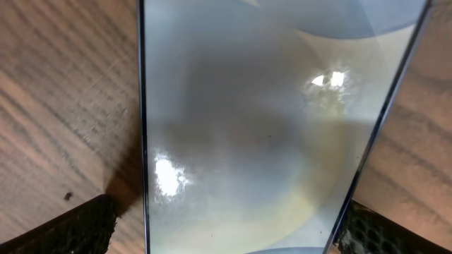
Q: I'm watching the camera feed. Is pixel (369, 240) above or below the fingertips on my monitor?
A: below
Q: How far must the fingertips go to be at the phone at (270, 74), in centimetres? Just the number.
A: 5.7
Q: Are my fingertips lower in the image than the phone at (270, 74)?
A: yes
